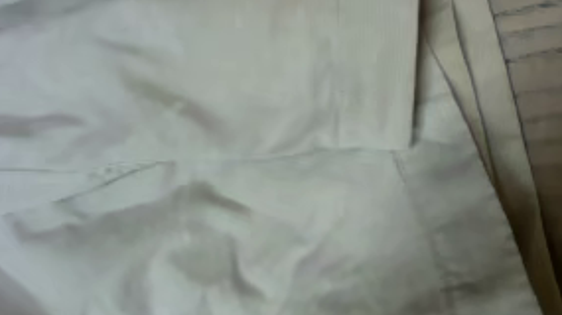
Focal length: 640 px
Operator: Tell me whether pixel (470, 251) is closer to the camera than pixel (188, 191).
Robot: Yes
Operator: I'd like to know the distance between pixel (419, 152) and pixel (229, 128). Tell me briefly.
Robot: 7.4 centimetres or so.
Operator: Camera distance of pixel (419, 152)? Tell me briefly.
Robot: Roughly 22.7 centimetres from the viewpoint.
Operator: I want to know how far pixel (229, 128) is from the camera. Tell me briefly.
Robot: Its depth is about 25.2 centimetres.
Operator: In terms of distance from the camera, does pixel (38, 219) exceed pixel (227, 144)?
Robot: Yes
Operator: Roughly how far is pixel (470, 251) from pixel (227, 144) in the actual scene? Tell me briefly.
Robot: Roughly 10.1 centimetres in a straight line.
